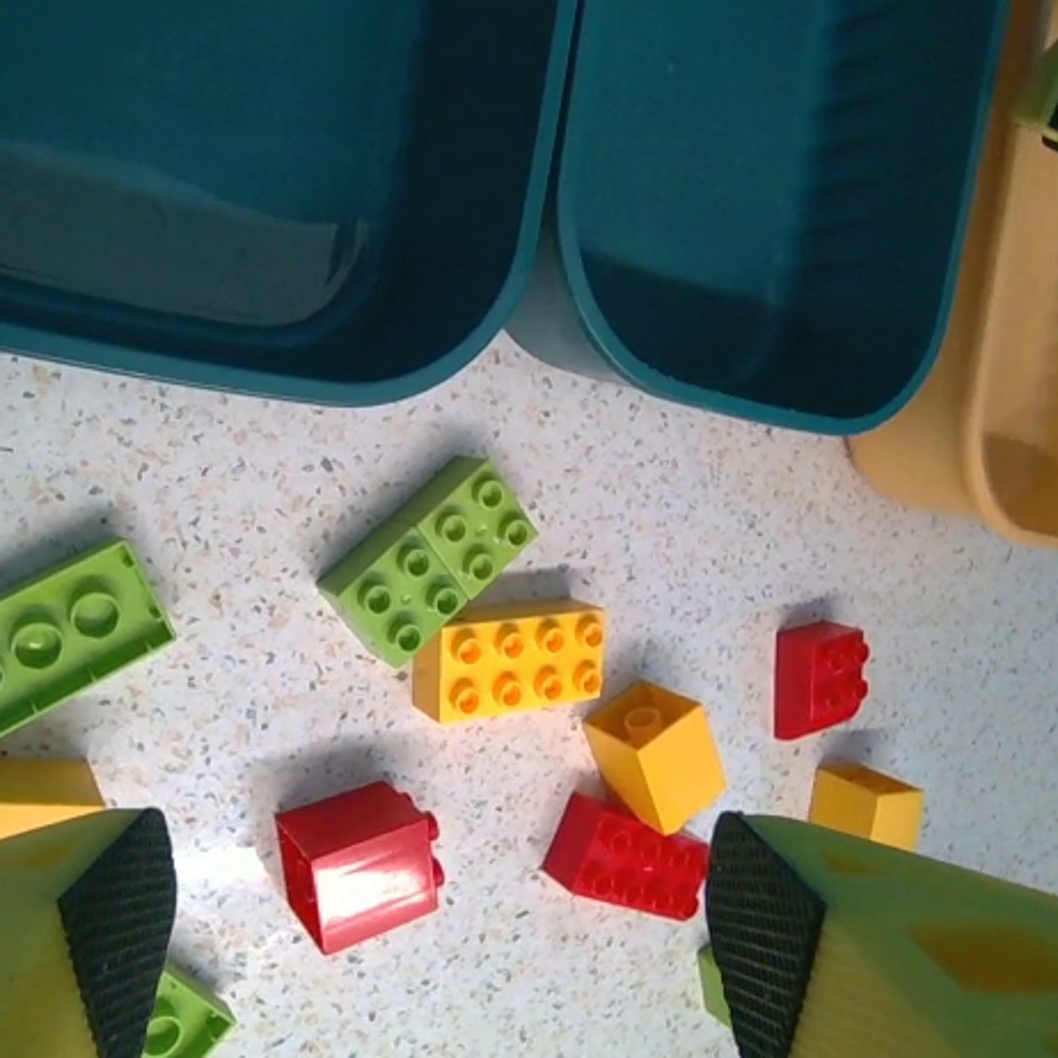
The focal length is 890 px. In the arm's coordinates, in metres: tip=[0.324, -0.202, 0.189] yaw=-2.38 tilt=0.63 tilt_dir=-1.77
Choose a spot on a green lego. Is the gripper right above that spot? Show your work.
Green lego: at (19, 656)
Going straight down, the gripper lands at: (124, 588)
Offset right in the picture ≈ -0.026 m
Offset up in the picture ≈ -0.015 m
Picture right, in the arm's axes = (cos(yaw), sin(yaw)) = (cos(-2.38), sin(-2.38)) = (-0.724, -0.690)
Picture up, in the arm's axes = (-sin(yaw), cos(yaw)) = (0.690, -0.724)
Move = offset right × picture right + offset up × picture up = -0.026 × (-0.724, -0.690) + (-0.015) × (0.690, -0.724) = (0.008, 0.029) m
Target = tip + move = (0.324, -0.202) + (0.008, 0.029) = (0.332, -0.173) m
Length of the move = √(0.008² + 0.029²) = 0.030 m
Lined up (within 0.02 m)? 0.030 ≥ 0.02, so no
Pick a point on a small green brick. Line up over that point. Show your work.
Small green brick: at (390, 589)
Going straight down, the gripper lands at: (124, 588)
Offset right in the picture ≈ 0.072 m
Offset up in the picture ≈ -0.005 m
Picture right, in the arm's axes = (cos(yaw), sin(yaw)) = (cos(-2.38), sin(-2.38)) = (-0.724, -0.690)
Picture up, in the arm's axes = (-sin(yaw), cos(yaw)) = (0.690, -0.724)
Move = offset right × picture right + offset up × picture up = 0.072 × (-0.724, -0.690) + (-0.005) × (0.690, -0.724) = (-0.056, -0.046) m
Target = tip + move = (0.324, -0.202) + (-0.056, -0.046) = (0.268, -0.248) m
Length of the move = √((-0.056)² + (-0.046)²) = 0.072 m
Already lined up (within 0.02 m)? 0.072 ≥ 0.02, so no
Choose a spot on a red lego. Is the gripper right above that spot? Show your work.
Red lego: at (360, 864)
Going straight down, the gripper lands at: (124, 588)
Offset right in the picture ≈ 0.059 m
Offset up in the picture ≈ -0.083 m
Picture right, in the arm's axes = (cos(yaw), sin(yaw)) = (cos(-2.38), sin(-2.38)) = (-0.724, -0.690)
Picture up, in the arm's axes = (-sin(yaw), cos(yaw)) = (0.690, -0.724)
Move = offset right × picture right + offset up × picture up = 0.059 × (-0.724, -0.690) + (-0.083) × (0.690, -0.724) = (-0.100, 0.019) m
Target = tip + move = (0.324, -0.202) + (-0.100, 0.019) = (0.224, -0.183) m
Length of the move = √((-0.100)² + 0.019²) = 0.102 m
Lined up (within 0.02 m)? 0.102 ≥ 0.02, so no
